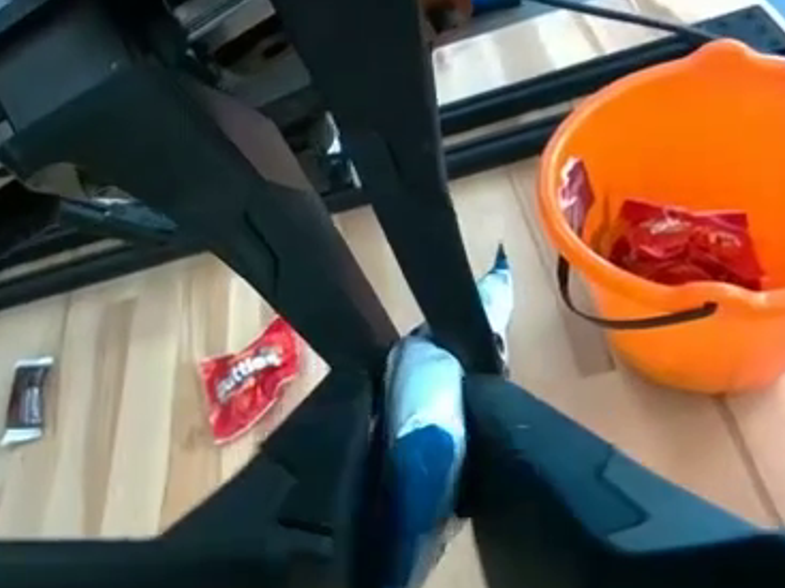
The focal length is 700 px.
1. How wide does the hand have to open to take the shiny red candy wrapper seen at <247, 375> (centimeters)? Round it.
~5 centimeters.
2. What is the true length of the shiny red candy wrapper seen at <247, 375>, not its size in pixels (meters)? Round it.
~0.07 meters.
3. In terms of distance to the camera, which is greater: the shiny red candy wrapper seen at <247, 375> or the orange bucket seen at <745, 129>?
The shiny red candy wrapper.
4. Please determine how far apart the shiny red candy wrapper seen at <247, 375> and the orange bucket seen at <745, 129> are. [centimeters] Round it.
~34 centimeters.
